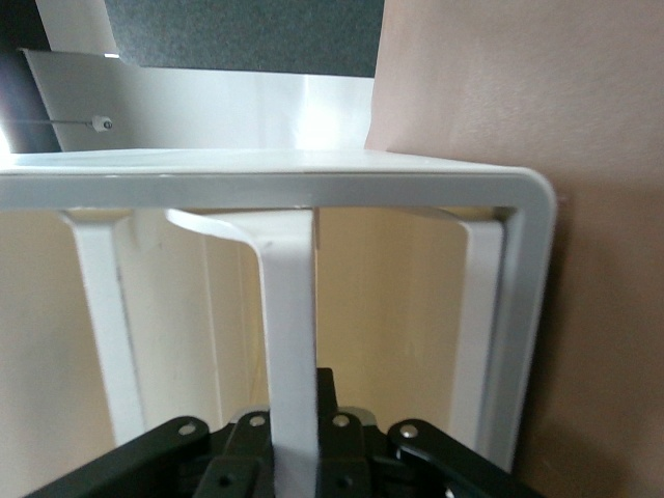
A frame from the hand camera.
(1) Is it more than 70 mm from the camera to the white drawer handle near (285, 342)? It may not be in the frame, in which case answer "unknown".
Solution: Yes.
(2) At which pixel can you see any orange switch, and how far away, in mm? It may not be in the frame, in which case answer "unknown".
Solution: unknown
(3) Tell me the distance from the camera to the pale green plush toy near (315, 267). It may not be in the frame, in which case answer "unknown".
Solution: unknown
